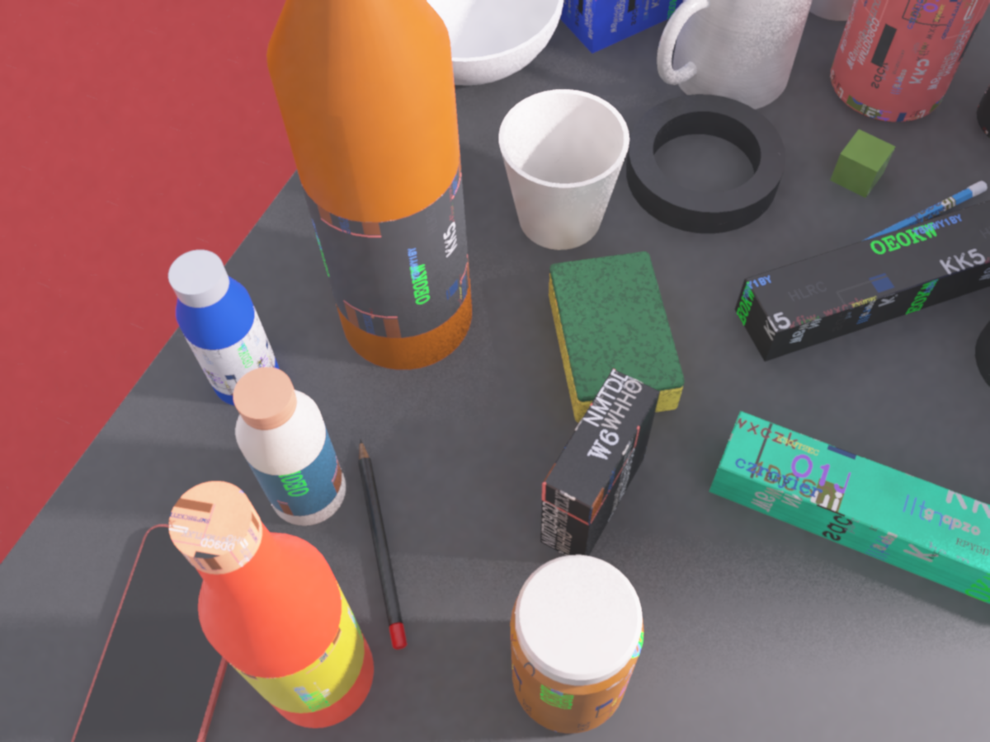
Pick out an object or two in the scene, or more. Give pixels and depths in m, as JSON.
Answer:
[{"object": "jar", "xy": [574, 642], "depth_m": 0.457}, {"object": "mug", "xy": [733, 48], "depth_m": 0.722}]

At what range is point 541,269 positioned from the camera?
70.5 centimetres

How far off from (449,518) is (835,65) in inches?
17.84

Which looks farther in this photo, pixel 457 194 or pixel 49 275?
pixel 49 275

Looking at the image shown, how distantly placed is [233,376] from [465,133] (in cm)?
27.0

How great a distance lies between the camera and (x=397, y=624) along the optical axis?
1.891 ft

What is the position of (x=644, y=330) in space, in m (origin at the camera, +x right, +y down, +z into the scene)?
(0.093, -0.025, 0.638)

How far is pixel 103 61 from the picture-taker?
173.3 cm

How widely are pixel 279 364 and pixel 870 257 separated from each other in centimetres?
39.0

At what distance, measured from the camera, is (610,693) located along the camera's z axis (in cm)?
48.3

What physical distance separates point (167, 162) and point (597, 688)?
1369 millimetres

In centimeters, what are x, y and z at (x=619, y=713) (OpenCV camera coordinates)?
(6.8, 18.7, 55.7)

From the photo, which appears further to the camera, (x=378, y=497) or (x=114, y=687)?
(x=378, y=497)

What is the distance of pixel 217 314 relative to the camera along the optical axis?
22.73 inches

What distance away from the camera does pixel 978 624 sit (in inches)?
22.69

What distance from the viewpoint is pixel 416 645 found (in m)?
0.578

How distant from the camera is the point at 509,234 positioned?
72.1 centimetres

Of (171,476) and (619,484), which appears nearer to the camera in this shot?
(619,484)
